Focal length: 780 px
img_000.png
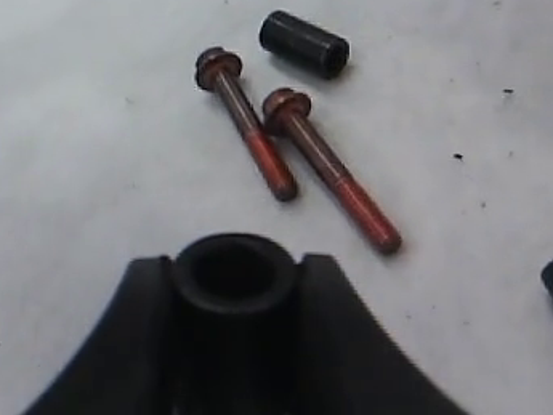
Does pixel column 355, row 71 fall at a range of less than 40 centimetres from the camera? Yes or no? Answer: Yes.
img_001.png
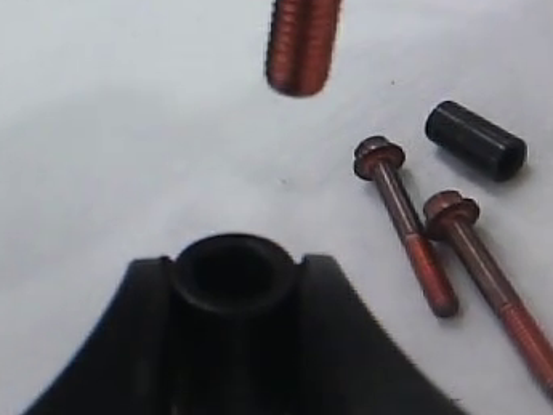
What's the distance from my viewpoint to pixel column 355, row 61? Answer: 35.6 centimetres.
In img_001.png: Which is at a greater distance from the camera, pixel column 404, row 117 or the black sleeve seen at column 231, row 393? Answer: pixel column 404, row 117
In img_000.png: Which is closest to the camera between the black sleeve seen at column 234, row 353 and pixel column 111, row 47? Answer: The black sleeve seen at column 234, row 353 is in front.
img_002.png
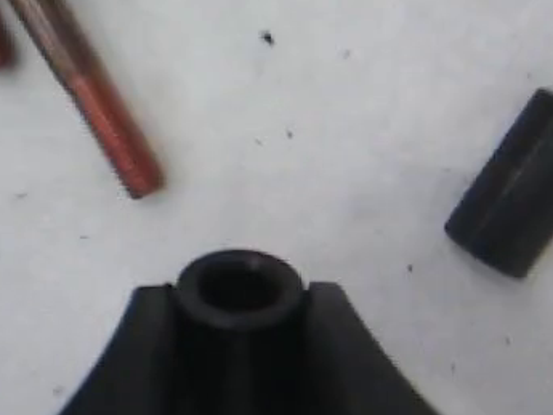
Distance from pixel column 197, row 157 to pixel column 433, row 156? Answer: Straight line: 5.4 centimetres.
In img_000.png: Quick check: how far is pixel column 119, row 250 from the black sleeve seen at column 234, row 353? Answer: 19.6 centimetres
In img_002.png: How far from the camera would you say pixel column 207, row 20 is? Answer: Approximately 17.5 centimetres.
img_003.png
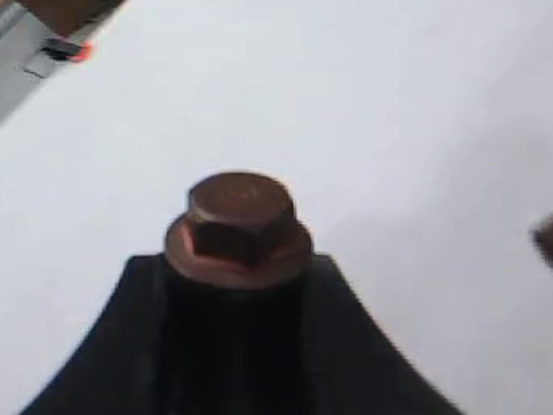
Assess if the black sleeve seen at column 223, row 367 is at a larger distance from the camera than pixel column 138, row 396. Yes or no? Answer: Yes.
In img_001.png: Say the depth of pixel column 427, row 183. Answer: Estimated at 30.6 centimetres.
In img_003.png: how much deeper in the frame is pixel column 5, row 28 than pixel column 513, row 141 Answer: Pixel column 5, row 28 is farther by 231.1 centimetres.
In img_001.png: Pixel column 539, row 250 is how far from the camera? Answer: It's roughly 27.4 centimetres from the lens.
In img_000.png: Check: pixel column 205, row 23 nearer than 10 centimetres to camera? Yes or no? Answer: No.
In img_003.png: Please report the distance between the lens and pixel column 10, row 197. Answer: Roughly 58.0 centimetres.
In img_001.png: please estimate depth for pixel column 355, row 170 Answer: Close to 31.0 centimetres.
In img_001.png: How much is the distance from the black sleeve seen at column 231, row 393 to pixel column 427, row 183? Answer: Close to 20.7 centimetres.
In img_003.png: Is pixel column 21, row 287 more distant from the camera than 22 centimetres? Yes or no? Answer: Yes.
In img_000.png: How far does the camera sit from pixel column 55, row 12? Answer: Somewhere near 37.4 centimetres.
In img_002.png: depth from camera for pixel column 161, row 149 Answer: About 18.5 centimetres.
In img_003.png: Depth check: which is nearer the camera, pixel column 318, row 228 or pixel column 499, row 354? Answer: Should be pixel column 499, row 354.
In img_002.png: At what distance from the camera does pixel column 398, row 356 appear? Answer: Pixel column 398, row 356 sits about 19.0 centimetres away.
